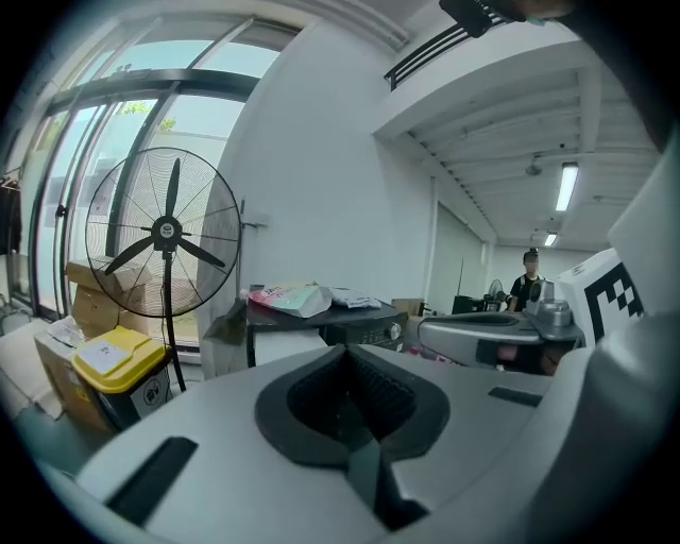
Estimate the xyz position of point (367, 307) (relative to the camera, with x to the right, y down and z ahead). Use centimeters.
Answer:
(9.7, 14.3, 61.9)

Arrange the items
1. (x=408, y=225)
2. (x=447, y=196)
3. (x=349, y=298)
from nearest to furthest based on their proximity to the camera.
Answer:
(x=349, y=298)
(x=408, y=225)
(x=447, y=196)

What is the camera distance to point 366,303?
61.4 centimetres

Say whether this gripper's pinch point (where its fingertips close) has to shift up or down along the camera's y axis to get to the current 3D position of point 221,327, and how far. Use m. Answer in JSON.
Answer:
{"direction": "down", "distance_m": 0.262}

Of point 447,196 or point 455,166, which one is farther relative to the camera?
point 447,196

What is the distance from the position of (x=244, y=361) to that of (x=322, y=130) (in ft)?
5.597

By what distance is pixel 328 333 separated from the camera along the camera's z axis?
42.7 centimetres

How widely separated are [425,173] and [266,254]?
215.0 centimetres

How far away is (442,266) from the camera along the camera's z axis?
8.126 ft

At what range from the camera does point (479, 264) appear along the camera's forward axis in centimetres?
386.8

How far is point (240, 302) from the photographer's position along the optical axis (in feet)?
2.802

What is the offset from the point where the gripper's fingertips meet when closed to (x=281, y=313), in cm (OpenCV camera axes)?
(-18.4, 6.9, 32.5)

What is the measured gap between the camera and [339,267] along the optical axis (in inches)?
49.88

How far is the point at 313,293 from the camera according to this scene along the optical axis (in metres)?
0.471

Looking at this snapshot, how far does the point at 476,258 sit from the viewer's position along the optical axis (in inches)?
143.21

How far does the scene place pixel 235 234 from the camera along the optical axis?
2.513 ft

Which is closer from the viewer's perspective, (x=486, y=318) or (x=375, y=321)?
(x=486, y=318)

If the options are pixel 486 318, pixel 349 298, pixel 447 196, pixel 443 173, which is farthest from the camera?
pixel 447 196

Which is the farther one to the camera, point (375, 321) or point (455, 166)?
point (455, 166)

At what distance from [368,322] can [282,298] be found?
277mm

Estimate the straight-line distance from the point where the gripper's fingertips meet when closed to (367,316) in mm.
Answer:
433

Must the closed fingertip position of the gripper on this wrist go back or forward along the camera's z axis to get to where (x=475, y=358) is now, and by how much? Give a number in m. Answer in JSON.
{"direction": "back", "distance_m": 0.020}

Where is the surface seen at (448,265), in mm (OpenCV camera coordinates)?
(1953, -117, 2628)

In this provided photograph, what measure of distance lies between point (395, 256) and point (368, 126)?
1351 millimetres

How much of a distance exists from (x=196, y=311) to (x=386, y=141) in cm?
218.7

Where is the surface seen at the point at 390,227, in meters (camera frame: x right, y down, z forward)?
(0.476, -0.433, 1.524)

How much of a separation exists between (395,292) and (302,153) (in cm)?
154.6
